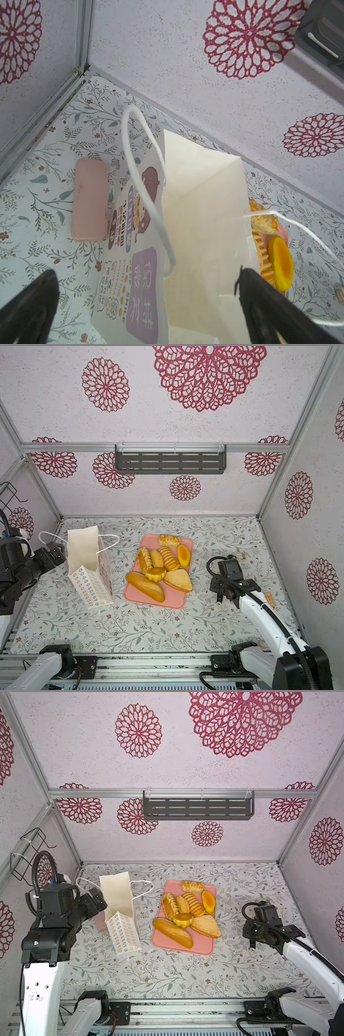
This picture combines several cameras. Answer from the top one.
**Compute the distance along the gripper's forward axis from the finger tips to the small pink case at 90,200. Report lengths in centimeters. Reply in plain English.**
Depth-wise, along the approach, the small pink case at 90,200 lies in front of the fingers by 26.9 cm.

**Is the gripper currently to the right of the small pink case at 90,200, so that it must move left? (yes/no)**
Yes.

